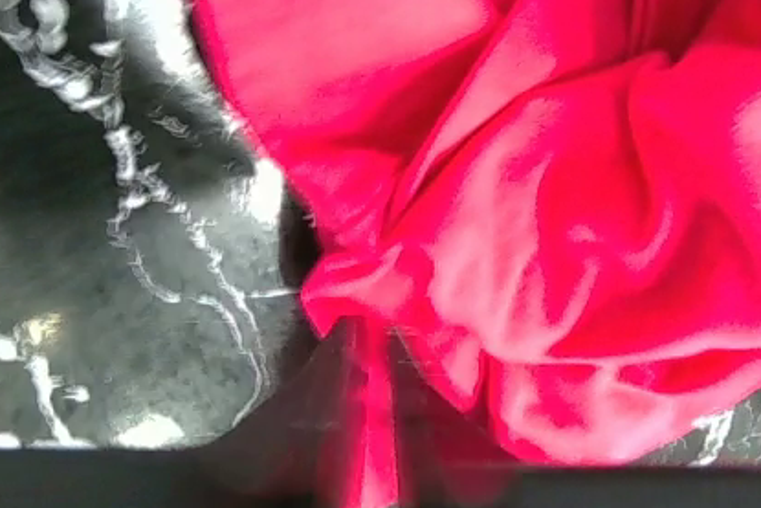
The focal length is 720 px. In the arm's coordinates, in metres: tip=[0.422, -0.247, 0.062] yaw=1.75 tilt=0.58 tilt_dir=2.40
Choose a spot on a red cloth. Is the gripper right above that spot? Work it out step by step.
Red cloth: at (585, 65)
Going straight down, the gripper lands at: (326, 285)
Gap right in the picture ≈ 0.068 m
Gap up in the picture ≈ 0.045 m
Picture right, in the arm's axes = (cos(yaw), sin(yaw)) = (cos(1.75), sin(1.75)) = (-0.178, 0.984)
Picture up, in the arm's axes = (-sin(yaw), cos(yaw)) = (-0.984, -0.178)
Move = gap right × picture right + gap up × picture up = 0.068 × (-0.178, 0.984) + 0.045 × (-0.984, -0.178) = (-0.056, 0.059) m
Goal = tip + move = (0.422, -0.247) + (-0.056, 0.059) = (0.366, -0.188) m
Length of the move = √((-0.056)² + 0.059²) = 0.081 m
Lined up (within 0.02 m)? 0.081 ≥ 0.02, so no
